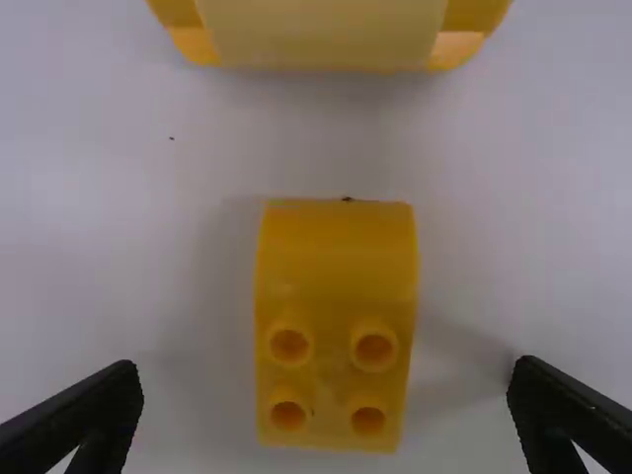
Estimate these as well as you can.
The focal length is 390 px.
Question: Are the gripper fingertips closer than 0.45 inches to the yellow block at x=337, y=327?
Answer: no

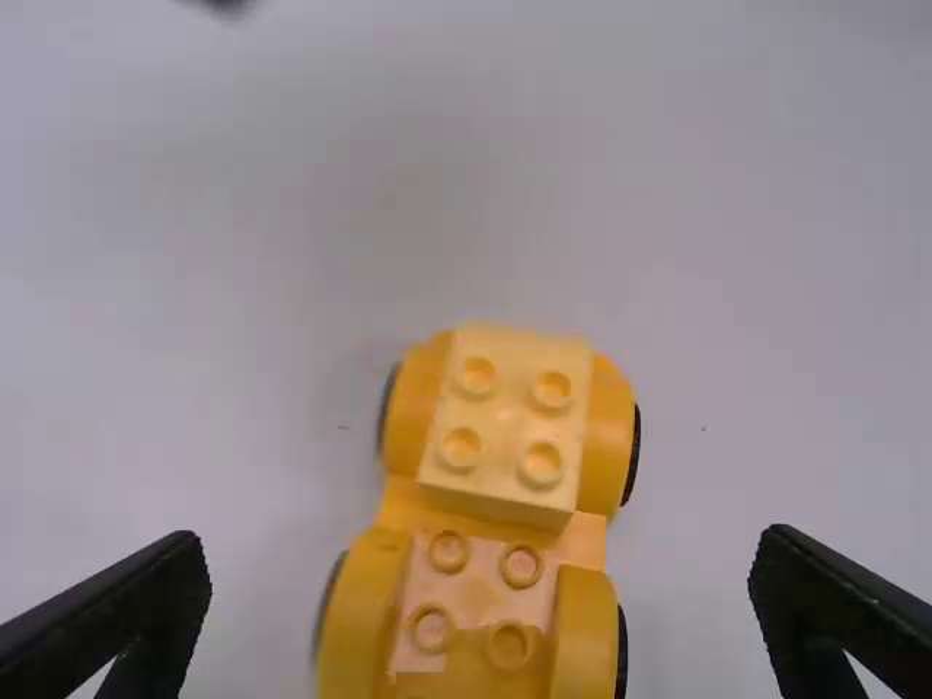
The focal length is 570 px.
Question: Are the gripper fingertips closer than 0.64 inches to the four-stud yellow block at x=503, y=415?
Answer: no

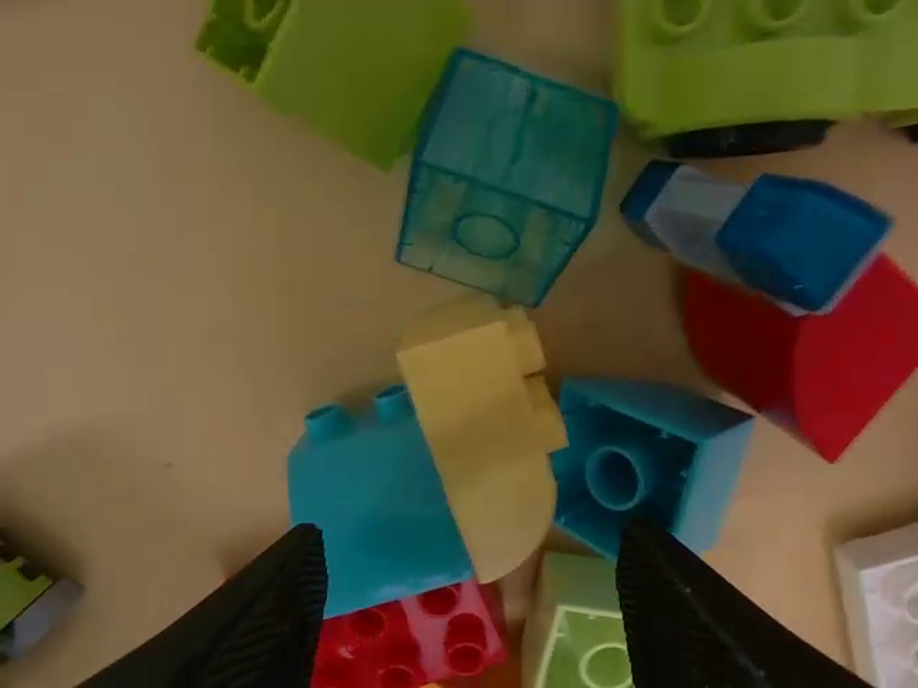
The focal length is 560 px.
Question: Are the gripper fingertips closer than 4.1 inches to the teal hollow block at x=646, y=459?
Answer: yes

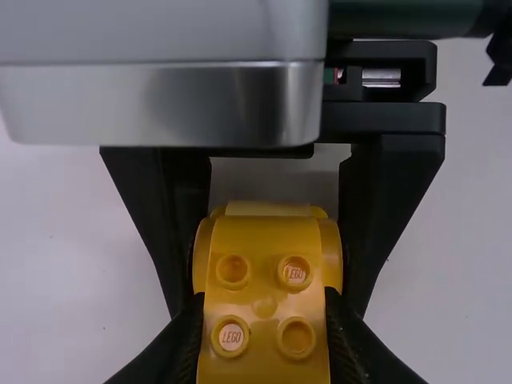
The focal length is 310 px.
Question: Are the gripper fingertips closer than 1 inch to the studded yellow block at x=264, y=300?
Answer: yes

